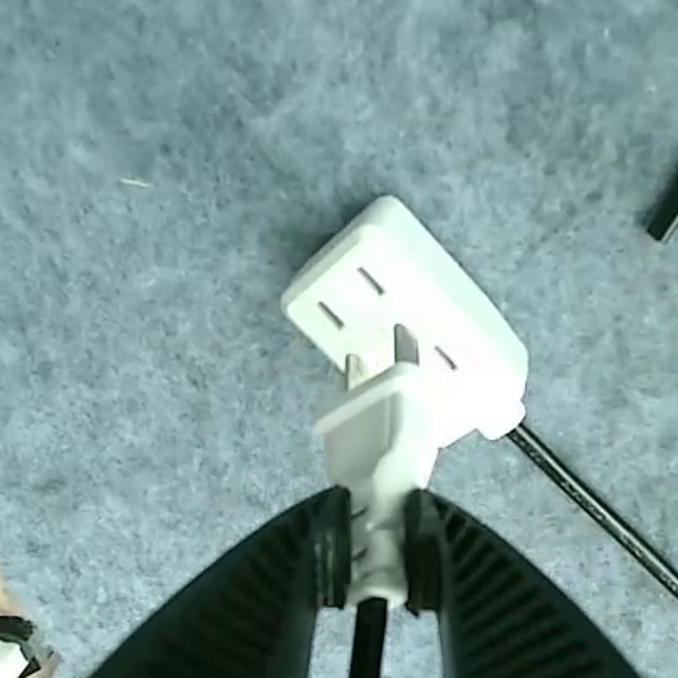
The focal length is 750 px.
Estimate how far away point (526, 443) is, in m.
0.18
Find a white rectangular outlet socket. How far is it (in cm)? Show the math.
Location: (383, 276)
Endpoints: (328, 244), (511, 426)
Size in pixels = √((511 − 328)² + (426 − 244)²) = 258 px
True size ≈ 5.4 cm
Depth = focal length × true size ÷ size in pixels = 750 × 5.4 ÷ 258 = 15.7 cm
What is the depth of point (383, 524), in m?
0.12
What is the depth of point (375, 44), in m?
0.14
